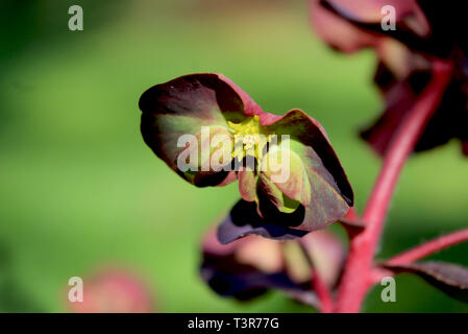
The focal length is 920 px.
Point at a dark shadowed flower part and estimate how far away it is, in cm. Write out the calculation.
Position in the image: (257, 184)
Edge pixels: (145, 92), (345, 213)
Size in pixels = sqrt((345 - 145)^2 + (213 - 92)^2) = 234 px
Physical size ≈ 2.5 cm
Distance from the camera = focal length * physical size / size in pixels = 920 * 2.5 / 234 = 9.8 cm
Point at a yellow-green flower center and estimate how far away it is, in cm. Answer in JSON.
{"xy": [249, 137], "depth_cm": 9.8}
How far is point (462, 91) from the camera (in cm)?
12.2
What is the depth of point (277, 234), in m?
0.099
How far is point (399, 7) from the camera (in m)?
0.113
